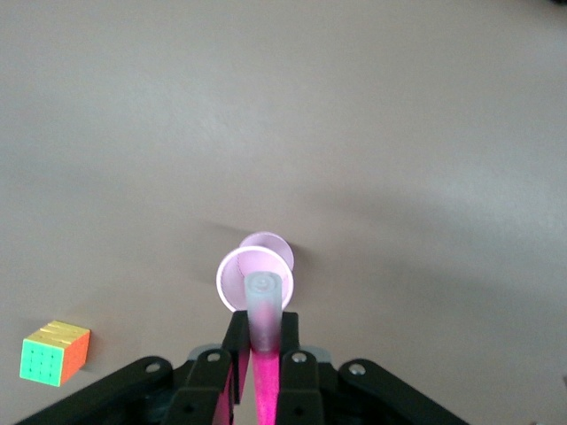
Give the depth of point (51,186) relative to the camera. ~499 millimeters.
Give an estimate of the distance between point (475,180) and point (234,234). ~341 millimeters.
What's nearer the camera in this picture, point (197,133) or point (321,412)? Point (321,412).
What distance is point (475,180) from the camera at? ~464 millimeters.
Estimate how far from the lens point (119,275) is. ~513 millimeters.
